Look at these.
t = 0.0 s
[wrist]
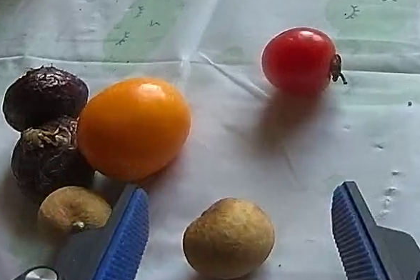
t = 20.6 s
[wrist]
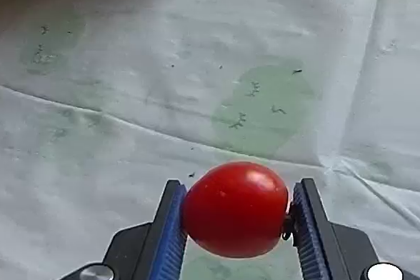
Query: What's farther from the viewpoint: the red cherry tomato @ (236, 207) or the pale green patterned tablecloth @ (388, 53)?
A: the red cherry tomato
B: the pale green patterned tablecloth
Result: B
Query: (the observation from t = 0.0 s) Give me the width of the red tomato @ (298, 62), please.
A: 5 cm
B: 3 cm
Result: B
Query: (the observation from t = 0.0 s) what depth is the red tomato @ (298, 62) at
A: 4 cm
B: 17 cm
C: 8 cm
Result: B
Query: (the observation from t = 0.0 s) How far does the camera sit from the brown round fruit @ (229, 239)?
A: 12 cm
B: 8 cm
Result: A
